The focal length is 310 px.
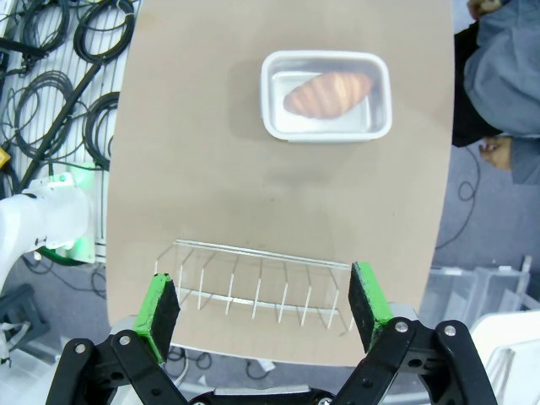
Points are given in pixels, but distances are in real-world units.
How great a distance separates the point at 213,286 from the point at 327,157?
0.297 m

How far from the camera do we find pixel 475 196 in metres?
1.375

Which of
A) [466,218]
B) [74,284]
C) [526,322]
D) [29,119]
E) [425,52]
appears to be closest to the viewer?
[425,52]

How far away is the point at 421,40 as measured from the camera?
0.465 metres

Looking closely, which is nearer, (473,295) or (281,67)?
(281,67)

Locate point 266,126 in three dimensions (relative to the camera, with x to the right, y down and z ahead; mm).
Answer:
(-11, -125, 459)

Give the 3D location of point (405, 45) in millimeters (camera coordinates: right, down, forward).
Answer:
(240, -296, 468)

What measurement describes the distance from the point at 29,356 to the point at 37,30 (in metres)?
2.352

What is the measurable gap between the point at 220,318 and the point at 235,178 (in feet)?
0.829

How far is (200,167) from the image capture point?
506mm

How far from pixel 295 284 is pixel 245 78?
1.196 ft

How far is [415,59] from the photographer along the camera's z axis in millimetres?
469

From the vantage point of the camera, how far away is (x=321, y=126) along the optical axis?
49.0 centimetres

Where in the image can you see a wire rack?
(257, 282)

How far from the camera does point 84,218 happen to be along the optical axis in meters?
0.632

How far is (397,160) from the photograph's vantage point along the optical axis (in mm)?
486

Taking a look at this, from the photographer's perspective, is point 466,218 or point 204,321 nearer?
point 204,321

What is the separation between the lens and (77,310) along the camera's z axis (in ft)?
5.390
